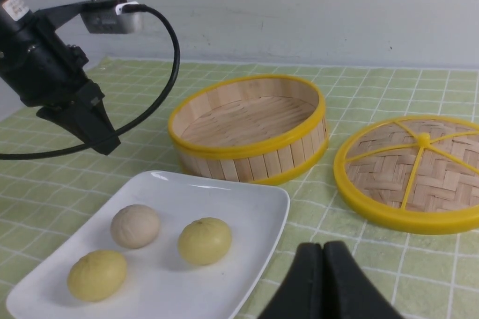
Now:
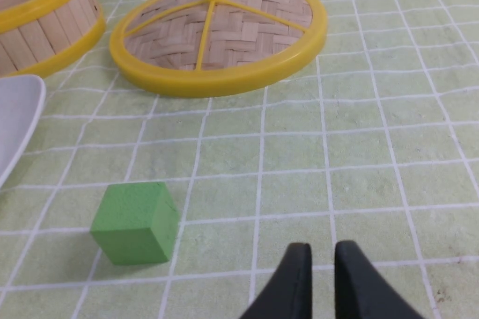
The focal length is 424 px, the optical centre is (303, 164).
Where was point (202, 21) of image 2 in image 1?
[411, 164]
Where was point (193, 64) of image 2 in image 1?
[399, 202]
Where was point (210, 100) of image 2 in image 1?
[408, 235]
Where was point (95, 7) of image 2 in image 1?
[325, 129]
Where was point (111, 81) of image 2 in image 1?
[331, 198]
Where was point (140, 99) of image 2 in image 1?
[352, 221]
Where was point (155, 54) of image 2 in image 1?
[369, 185]
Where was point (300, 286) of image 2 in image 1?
on the gripper
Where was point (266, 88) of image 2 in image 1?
[458, 235]
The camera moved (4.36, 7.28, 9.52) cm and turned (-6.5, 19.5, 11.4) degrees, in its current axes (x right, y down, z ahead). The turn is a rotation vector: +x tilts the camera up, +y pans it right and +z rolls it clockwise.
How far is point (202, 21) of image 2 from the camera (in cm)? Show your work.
In image 1: (411, 164)
Lens distortion: small
With the camera's turn undone = (411, 164) rotated by (6.5, -19.5, -11.4) degrees = (259, 109)
Disparity in y = 109 - 21 = 88 px
Pixels from centre = 109 - 164 = -55 px
Depth = (focal length × move down - pixels from centre × move ahead) / disparity = (424 × 7.28 - (-55) × 9.52) / 88 = (3086.72 - (-523.6)) / 88 = 3610.32 / 88 = 41.0 cm
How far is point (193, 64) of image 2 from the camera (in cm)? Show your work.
In image 1: (399, 202)
Lens distortion: small
With the camera's turn undone = (399, 202) rotated by (6.5, -19.5, -11.4) degrees = (254, 148)
Disparity in y = 148 - 64 = 84 px
Pixels from centre = 148 - 164 = -16 px
Depth = (focal length × move down - pixels from centre × move ahead) / disparity = (424 × 7.28 - (-16) × 9.52) / 84 = (3086.72 - (-152.32)) / 84 = 3239.04 / 84 = 38.6 cm
